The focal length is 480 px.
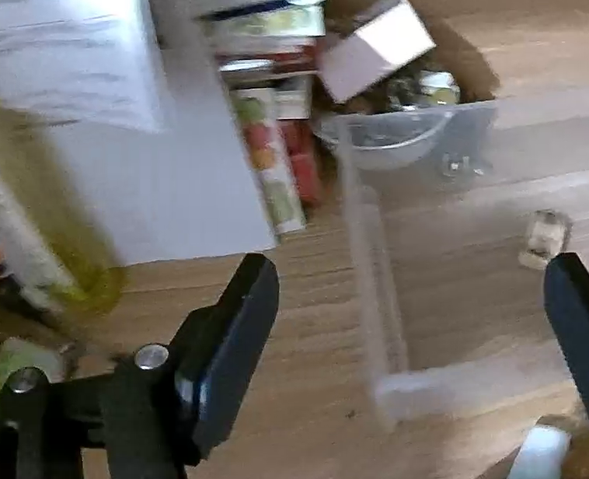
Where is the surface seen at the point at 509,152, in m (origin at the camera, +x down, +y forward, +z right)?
(-0.055, 0.289, 0.141)

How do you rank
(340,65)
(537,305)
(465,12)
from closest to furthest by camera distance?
(537,305) → (340,65) → (465,12)

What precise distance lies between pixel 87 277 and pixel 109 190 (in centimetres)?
6.2

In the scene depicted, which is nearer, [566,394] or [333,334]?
[566,394]

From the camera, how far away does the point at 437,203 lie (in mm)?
314

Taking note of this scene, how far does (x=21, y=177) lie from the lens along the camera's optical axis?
238 mm

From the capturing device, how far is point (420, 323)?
267 millimetres

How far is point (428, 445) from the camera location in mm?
225

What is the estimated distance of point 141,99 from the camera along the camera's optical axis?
175 millimetres

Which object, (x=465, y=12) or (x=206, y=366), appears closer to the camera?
(x=206, y=366)

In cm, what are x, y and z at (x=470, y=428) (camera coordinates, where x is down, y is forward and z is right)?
(10.2, 22.4, 8.4)

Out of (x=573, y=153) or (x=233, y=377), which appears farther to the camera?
(x=573, y=153)

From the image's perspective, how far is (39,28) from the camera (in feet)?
0.53

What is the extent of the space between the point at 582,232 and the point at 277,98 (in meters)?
0.21

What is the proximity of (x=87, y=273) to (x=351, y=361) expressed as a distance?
0.581 ft

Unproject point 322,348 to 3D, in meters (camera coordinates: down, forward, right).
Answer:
(0.063, 0.273, 0.014)

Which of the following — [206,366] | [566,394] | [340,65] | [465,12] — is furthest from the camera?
[465,12]

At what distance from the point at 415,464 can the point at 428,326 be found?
0.269ft

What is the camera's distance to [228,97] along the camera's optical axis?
0.764 ft

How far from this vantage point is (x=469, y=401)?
8.72 inches

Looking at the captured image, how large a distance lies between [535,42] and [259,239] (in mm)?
275

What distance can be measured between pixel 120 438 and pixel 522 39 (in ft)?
1.29

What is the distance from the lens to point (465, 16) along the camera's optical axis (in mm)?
321
